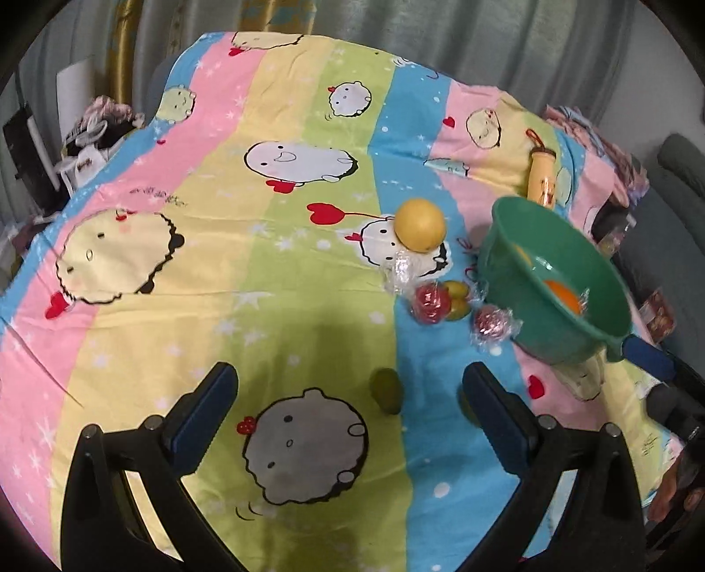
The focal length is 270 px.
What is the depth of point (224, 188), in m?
0.28
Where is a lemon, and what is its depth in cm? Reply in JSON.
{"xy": [420, 225], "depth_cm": 25.1}
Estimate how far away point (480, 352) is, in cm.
20.5
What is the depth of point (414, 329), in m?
0.21
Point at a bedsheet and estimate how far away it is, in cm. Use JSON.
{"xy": [287, 335], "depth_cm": 18.1}
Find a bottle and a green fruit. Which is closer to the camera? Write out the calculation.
Bottle: pixel (543, 178), depth ~ 43.8 cm
Green fruit: pixel (387, 390), depth ~ 16.3 cm
Depths: 16.3 < 43.8
Answer: green fruit
